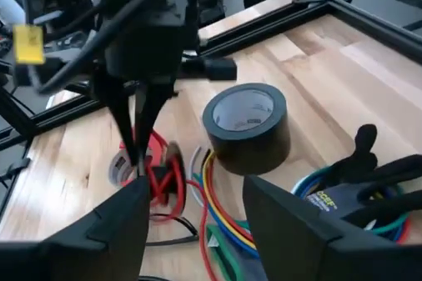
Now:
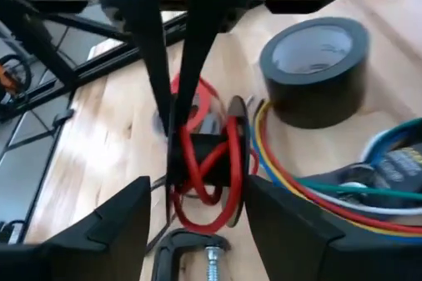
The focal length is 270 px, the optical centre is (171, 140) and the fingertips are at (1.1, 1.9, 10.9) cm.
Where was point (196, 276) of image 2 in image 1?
out of view
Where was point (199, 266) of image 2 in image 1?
out of view
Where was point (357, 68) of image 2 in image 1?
[279, 126]
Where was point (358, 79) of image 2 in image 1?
[282, 134]
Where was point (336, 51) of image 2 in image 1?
[264, 110]
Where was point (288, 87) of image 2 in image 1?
[227, 141]
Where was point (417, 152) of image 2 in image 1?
[326, 195]
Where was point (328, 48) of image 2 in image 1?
[258, 107]
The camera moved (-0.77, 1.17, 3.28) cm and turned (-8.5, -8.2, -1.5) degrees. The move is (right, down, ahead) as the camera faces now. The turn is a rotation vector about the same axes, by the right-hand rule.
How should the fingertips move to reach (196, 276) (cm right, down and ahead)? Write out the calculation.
Match in image 1: out of view, so can't triangulate
Estimated depth ~ 27.2 cm
Right of the camera = (x - centre x) * depth / focal length = (196 - 171) * 27.2 / 270 = 2.5 cm
Down from the camera = (y - centre y) * depth / focal length = (276 - 140) * 27.2 / 270 = 13.7 cm
Offset = (right, down, depth) - fingertips = (2.5, 13.7, 27.2) - (1.1, 1.9, 10.9) = (1.4, 11.8, 16.3) cm
Between the fingers? no
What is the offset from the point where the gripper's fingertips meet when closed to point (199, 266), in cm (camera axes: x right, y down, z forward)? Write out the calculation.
Match in image 1: out of view, so can't triangulate
Estimated depth ~ 27.7 cm
Right of the camera = (x - centre x) * depth / focal length = (199 - 171) * 27.7 / 270 = 2.9 cm
Down from the camera = (y - centre y) * depth / focal length = (266 - 140) * 27.7 / 270 = 12.9 cm
Offset = (right, down, depth) - fingertips = (2.9, 12.9, 27.7) - (1.1, 1.9, 10.9) = (1.8, 11.0, 16.8) cm
Between the fingers? no
